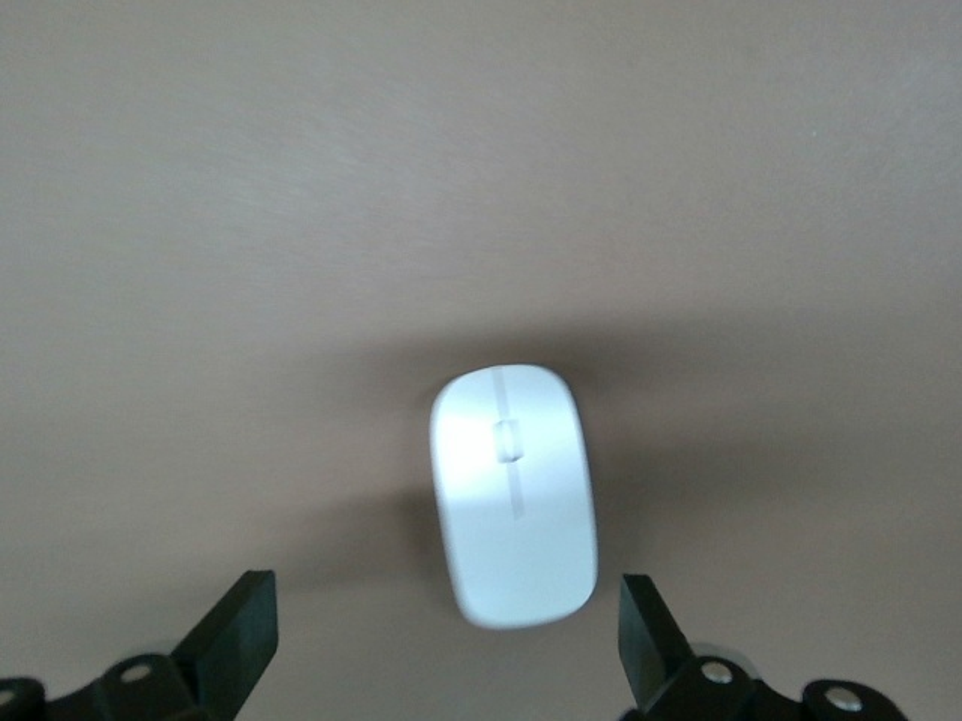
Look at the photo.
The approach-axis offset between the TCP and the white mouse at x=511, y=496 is 1.9in.
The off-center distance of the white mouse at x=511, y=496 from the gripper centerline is 0.8in right.
